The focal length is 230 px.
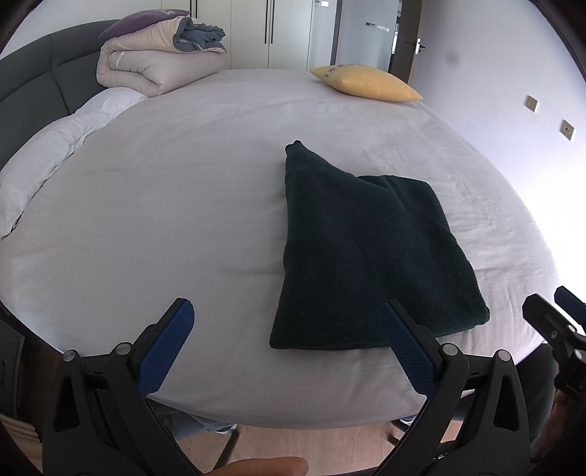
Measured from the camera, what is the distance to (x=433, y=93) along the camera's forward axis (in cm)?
167.7

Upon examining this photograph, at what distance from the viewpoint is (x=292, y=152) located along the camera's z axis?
38.4 cm

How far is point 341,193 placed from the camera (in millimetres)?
321

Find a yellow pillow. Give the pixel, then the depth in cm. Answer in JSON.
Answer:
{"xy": [366, 82], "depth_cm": 73.0}

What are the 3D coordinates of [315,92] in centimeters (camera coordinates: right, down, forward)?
(11.1, -58.8, 79.2)

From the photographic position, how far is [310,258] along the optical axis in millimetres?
241

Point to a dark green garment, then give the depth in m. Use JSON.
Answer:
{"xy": [366, 253], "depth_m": 0.253}

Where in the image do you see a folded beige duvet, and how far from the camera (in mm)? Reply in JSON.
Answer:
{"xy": [154, 62], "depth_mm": 678}

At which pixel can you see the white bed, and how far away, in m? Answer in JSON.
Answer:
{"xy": [176, 205], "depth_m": 0.303}

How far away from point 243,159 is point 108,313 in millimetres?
329

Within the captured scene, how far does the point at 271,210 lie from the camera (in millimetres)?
306

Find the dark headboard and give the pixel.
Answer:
(33, 77)

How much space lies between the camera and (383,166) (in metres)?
0.41

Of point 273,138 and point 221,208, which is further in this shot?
point 273,138

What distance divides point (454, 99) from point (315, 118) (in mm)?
1984

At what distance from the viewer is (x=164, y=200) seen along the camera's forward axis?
311mm

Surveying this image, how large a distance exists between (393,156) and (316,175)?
236mm

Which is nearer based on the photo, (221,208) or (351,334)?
(351,334)

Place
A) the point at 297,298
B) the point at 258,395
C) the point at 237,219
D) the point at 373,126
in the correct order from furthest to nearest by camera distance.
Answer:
the point at 373,126
the point at 237,219
the point at 297,298
the point at 258,395

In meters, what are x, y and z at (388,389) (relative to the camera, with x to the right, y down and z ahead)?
(0.092, 0.140, 0.160)

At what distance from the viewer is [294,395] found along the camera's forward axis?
159 millimetres

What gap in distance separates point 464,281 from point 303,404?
0.814ft
